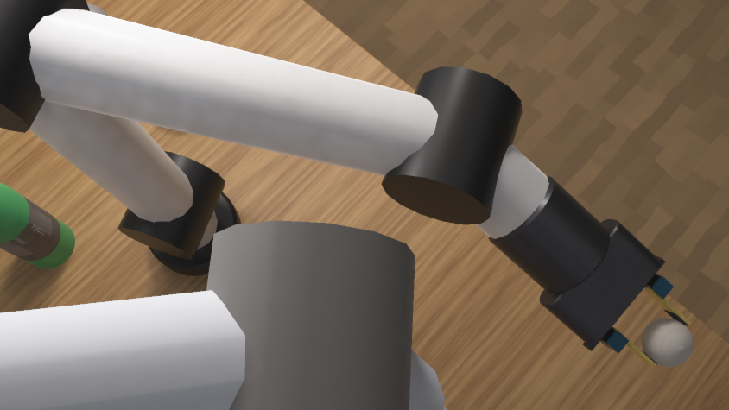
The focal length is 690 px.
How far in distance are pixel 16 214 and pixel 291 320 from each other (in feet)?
1.822

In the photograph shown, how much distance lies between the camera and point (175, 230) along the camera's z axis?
0.697 meters

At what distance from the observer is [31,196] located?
0.860 meters

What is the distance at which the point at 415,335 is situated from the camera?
79.5 centimetres

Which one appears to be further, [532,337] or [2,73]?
[532,337]

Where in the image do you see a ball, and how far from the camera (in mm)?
(667, 342), 549 mm

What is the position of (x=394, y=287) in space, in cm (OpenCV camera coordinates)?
(1.2, 3.4, 28.3)

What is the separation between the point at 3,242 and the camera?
718mm

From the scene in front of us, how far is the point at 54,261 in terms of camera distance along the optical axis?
81.4 cm

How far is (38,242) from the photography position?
0.760m

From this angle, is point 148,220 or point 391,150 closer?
point 391,150

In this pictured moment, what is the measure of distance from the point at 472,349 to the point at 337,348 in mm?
557

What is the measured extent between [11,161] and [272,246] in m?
0.737

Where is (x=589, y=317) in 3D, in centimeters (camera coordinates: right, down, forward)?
(17.6, 8.8, 53.7)

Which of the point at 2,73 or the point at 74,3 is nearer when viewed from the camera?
the point at 2,73

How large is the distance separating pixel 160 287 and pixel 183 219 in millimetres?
155

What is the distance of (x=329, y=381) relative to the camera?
0.837 feet

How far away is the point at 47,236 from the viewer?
30.35 inches
